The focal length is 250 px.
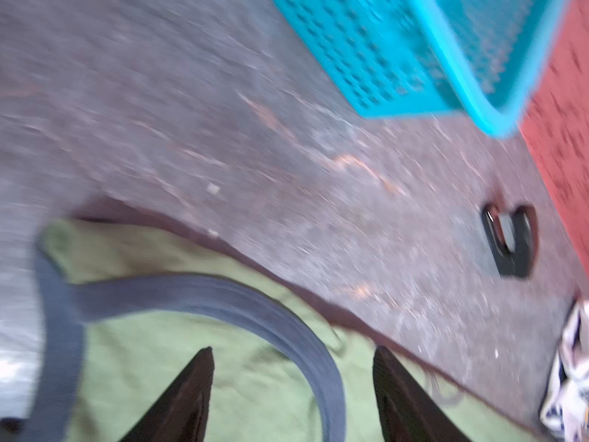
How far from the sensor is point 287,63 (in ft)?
0.64

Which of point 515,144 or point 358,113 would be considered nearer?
point 358,113

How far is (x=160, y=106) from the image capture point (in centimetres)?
15.4

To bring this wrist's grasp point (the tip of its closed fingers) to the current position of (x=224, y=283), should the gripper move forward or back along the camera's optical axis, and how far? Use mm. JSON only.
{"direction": "forward", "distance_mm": 77}

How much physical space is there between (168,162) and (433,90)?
0.550 feet

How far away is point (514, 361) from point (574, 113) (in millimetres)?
350

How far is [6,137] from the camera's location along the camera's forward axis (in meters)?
0.12

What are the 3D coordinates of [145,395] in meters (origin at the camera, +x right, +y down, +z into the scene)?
(-0.091, 0.099, 0.151)

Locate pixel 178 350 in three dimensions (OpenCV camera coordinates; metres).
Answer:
(-0.075, 0.078, 0.159)

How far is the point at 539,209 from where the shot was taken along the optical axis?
0.42 m

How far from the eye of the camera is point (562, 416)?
0.41 meters

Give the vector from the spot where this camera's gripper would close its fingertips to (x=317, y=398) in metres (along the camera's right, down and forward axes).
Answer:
(0.020, 0.087, 0.112)

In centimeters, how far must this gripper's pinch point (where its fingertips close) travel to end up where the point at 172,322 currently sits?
10.0

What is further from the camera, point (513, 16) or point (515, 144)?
point (515, 144)

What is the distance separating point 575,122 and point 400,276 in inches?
14.38

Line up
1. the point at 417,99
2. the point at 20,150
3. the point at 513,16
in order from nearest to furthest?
the point at 20,150
the point at 417,99
the point at 513,16

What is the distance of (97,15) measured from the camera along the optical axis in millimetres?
139

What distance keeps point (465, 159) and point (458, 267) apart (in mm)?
127

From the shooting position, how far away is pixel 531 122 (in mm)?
393

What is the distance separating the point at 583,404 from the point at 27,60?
76.9 cm

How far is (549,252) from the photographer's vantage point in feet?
1.44

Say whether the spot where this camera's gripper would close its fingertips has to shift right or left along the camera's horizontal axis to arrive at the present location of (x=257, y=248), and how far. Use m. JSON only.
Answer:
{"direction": "left", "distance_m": 0.026}

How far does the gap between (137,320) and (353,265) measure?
0.17 metres

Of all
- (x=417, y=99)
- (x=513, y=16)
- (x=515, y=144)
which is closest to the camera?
(x=417, y=99)

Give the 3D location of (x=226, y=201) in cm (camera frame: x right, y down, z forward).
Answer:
(-4.7, -1.3, 17.3)

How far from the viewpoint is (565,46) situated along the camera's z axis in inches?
12.13

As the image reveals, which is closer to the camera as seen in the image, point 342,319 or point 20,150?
point 20,150
